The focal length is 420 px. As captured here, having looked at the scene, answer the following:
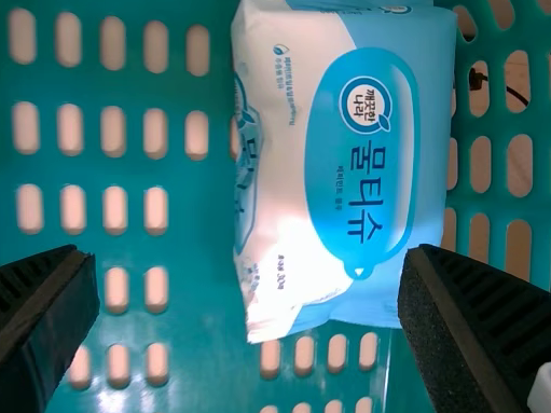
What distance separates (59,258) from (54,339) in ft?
0.08

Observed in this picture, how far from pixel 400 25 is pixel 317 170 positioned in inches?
2.45

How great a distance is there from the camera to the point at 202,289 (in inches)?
7.94

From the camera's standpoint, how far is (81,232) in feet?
0.62

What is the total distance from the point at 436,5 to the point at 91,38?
0.15 metres

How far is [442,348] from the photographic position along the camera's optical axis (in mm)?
86

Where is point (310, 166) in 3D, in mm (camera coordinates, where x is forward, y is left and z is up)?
(153, -12, 14)

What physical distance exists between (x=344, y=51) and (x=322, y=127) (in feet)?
0.09

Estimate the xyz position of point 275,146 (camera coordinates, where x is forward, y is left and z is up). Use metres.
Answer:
(0.153, 0.000, 0.022)

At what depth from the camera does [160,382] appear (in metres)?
0.20

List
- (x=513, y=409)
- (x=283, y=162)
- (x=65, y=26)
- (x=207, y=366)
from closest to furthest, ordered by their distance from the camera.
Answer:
(x=513, y=409), (x=283, y=162), (x=65, y=26), (x=207, y=366)

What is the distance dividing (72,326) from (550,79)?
6.47 inches

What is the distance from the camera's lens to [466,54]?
176 millimetres

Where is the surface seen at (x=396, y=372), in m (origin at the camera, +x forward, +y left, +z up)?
(0.223, -0.065, -0.090)

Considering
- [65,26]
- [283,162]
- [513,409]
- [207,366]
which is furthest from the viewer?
[207,366]

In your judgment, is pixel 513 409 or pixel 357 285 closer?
pixel 513 409

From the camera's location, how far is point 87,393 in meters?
0.20

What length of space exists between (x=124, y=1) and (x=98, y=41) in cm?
2.0

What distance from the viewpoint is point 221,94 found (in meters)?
0.19

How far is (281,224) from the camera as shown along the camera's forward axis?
6.20 inches

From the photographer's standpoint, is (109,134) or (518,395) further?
(109,134)

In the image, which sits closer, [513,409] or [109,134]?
[513,409]

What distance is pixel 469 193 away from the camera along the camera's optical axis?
175 millimetres
